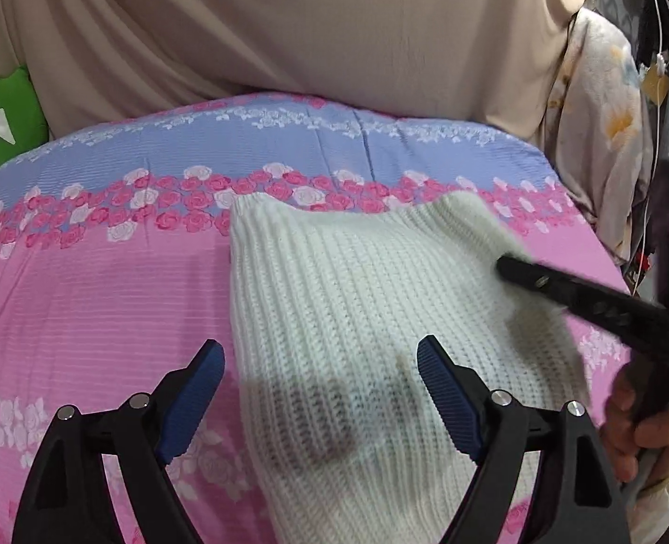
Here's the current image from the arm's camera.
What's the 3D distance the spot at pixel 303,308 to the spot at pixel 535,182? 0.571 m.
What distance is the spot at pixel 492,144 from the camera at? 0.486 m.
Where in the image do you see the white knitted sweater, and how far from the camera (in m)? 367,331, 0.146 m
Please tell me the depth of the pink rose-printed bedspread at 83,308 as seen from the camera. 0.175 m.
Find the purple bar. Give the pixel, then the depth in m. No purple bar in view.
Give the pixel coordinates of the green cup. Not visible.
